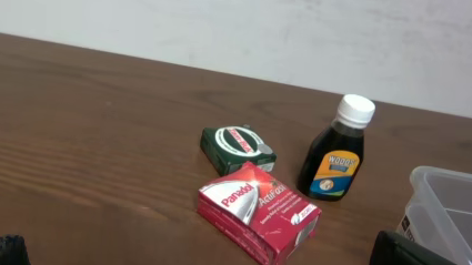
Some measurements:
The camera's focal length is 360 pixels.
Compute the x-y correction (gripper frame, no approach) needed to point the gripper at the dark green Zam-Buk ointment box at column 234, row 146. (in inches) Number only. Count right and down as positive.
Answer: 1.8, 4.8
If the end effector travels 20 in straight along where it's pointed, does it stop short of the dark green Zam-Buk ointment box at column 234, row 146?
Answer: No
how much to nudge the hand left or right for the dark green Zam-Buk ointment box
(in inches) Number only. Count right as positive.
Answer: 1.8
